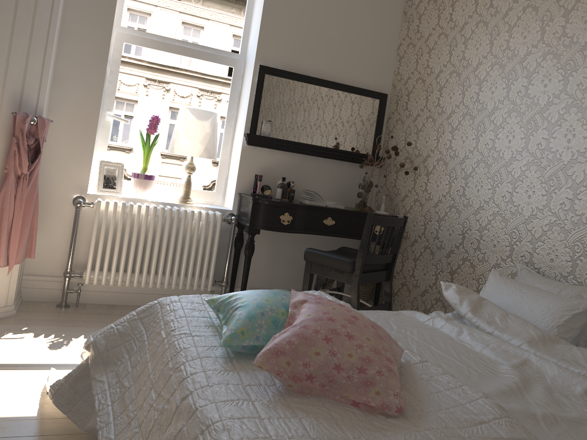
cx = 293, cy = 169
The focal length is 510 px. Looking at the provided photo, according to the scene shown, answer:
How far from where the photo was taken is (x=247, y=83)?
364cm

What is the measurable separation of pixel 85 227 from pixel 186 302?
172cm

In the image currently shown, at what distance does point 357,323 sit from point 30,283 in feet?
8.35

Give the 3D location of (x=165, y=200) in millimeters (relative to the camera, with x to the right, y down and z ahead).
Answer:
(-886, 219, 3496)

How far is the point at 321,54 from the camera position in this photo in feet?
12.3

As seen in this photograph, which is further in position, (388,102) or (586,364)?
(388,102)

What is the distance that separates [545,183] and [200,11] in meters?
2.56

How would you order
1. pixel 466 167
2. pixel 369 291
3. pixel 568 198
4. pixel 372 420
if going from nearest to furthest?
pixel 372 420 < pixel 568 198 < pixel 466 167 < pixel 369 291

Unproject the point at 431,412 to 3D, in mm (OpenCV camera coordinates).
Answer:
(315, 554, 1151)

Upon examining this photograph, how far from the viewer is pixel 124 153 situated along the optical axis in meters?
3.51

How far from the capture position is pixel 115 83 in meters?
3.45

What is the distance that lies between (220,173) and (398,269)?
1.46 m

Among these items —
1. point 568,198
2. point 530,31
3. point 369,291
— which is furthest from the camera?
point 369,291

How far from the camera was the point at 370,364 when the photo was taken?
1.17 metres

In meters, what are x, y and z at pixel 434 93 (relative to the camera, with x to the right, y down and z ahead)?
(0.96, -0.51, 3.44)

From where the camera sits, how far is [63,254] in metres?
3.16

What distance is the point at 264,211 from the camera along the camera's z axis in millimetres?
3216

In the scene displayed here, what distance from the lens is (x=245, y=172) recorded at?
11.7 ft

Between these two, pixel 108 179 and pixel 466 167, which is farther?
pixel 108 179

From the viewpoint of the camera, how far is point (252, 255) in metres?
3.27

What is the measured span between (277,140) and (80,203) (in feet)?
4.43

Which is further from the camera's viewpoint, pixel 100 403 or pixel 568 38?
pixel 568 38

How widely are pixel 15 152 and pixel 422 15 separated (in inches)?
111
